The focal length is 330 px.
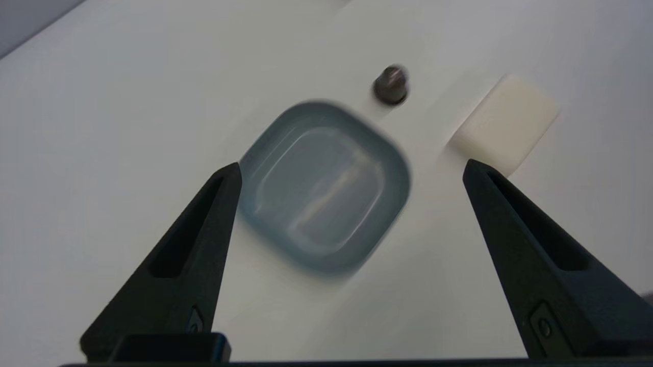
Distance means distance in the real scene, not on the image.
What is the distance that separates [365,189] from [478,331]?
14.9 cm

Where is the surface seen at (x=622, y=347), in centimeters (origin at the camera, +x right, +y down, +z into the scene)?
(5.3, 2.9, 6.0)

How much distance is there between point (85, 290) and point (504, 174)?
370 millimetres

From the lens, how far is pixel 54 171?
30.3cm

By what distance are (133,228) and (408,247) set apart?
24.2 cm

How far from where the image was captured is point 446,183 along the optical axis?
29.8 centimetres

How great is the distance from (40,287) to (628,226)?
51.2 cm

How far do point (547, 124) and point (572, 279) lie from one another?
0.261 metres

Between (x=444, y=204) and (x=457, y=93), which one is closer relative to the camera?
(x=444, y=204)

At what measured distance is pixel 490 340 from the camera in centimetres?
26.5

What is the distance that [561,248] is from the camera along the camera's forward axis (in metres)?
0.081

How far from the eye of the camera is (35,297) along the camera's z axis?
0.275 meters

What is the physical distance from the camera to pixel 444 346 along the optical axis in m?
0.264

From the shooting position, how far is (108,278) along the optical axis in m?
0.279

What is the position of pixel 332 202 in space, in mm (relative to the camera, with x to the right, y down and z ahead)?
(1, 13, 294)

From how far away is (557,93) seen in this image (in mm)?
320

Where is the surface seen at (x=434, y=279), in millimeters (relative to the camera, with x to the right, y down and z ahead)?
(87, 78, 278)

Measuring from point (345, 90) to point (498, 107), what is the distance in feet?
0.458

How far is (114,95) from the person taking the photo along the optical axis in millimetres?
323

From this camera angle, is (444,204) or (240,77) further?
(240,77)
